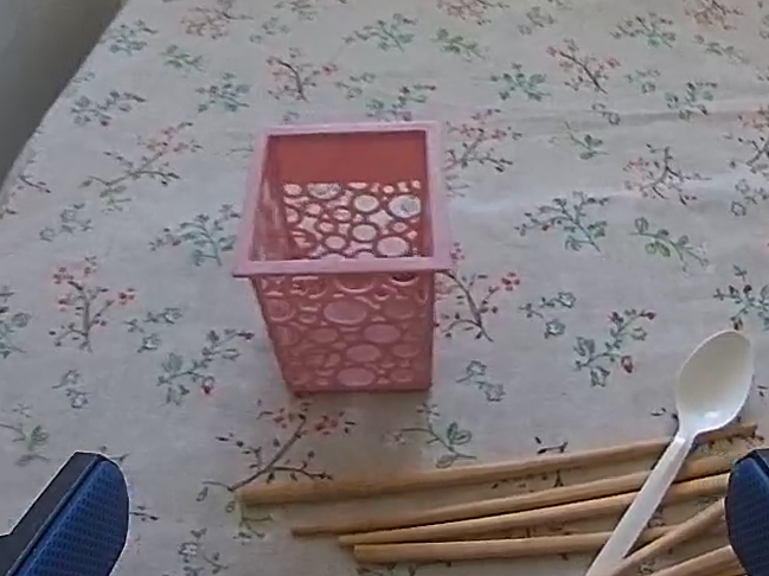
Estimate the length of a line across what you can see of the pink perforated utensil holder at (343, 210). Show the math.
Real size ≈ 12.0 cm
Edge pixels: (338, 125), (347, 391)
Apparent size = sqrt((347 - 338)^2 + (391 - 125)^2) = 266 px
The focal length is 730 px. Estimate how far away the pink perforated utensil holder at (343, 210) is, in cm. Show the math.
Distance = focal length * real size / apparent size = 730 * 12.0 / 266 = 32.9 cm
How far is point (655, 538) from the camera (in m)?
0.289
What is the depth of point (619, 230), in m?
0.402
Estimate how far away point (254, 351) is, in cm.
35.1
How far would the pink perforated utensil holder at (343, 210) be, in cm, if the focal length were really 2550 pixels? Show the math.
Distance = focal length * real size / apparent size = 2550 * 12.0 / 266 = 115.0 cm
